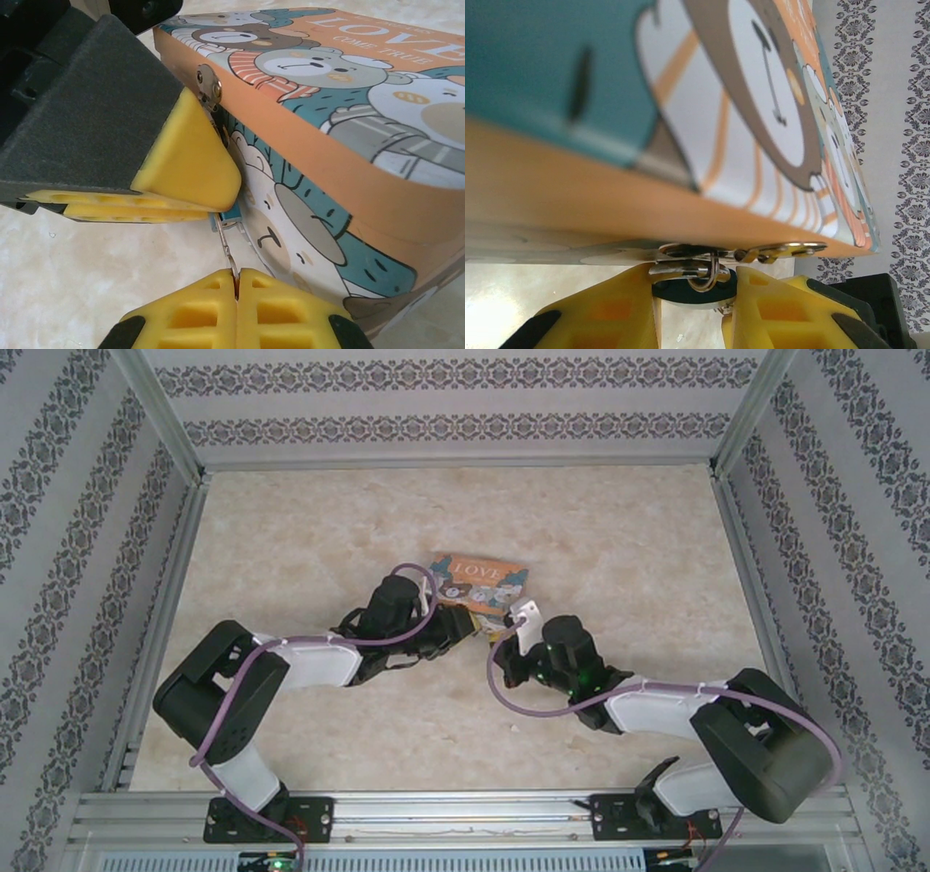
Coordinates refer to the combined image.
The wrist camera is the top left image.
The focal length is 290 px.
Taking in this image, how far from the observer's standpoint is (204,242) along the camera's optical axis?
0.191 metres

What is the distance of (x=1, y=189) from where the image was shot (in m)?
0.075

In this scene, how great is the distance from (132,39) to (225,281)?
0.075 m

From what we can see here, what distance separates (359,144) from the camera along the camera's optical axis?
0.180ft

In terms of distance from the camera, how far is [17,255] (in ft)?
0.708

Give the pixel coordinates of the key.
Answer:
(227, 248)

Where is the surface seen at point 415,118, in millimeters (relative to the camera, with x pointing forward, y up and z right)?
(62, 13, 40)

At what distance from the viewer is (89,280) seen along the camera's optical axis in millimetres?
191

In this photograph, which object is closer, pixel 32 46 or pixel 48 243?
pixel 32 46

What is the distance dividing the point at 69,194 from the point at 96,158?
18mm

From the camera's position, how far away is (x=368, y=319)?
0.078 meters

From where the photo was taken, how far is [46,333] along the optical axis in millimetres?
176

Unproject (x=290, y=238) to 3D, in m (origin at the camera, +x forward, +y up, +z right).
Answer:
(0.090, -0.019, 0.018)

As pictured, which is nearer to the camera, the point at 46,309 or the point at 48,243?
the point at 46,309

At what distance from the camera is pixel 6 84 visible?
0.252 ft

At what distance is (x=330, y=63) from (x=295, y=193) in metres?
0.047

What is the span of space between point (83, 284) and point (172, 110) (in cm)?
16.4

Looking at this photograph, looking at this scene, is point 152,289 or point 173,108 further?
point 152,289
